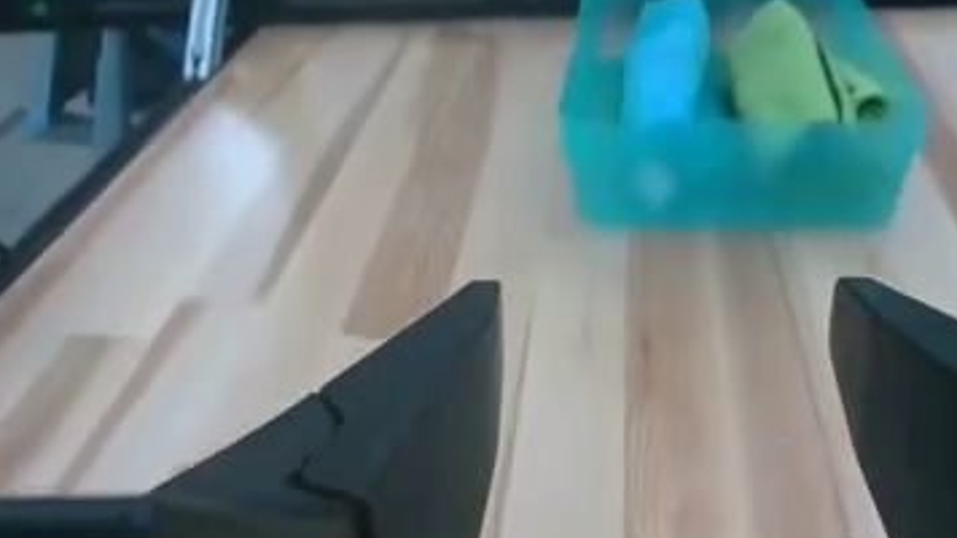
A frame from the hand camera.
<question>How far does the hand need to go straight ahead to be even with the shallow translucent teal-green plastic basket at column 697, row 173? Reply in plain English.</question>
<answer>Roughly 318 mm.</answer>
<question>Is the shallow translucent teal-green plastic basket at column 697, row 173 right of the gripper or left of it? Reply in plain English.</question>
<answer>I'd say right.</answer>
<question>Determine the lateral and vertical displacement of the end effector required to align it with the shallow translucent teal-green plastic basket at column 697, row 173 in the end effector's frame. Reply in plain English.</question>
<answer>Move 46 mm to the right and 107 mm down.</answer>
